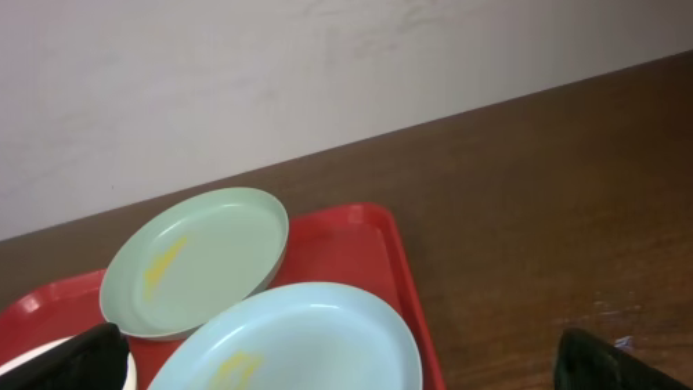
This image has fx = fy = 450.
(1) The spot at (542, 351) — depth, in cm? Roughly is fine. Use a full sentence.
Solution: Along the camera's viewing axis, the spot at (542, 351) is 28 cm out.
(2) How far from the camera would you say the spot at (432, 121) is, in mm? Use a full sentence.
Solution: The distance from the camera to the spot at (432, 121) is 625 mm.
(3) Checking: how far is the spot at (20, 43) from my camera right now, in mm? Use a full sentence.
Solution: Seen from the camera, the spot at (20, 43) lies at a depth of 538 mm.
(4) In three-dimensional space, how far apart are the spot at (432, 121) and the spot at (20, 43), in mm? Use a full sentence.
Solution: The distance from the spot at (432, 121) to the spot at (20, 43) is 537 mm.
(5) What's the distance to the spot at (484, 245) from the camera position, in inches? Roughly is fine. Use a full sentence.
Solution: From where the picture was taken, the spot at (484, 245) is about 15 in away.
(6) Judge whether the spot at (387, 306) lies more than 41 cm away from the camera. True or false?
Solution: false
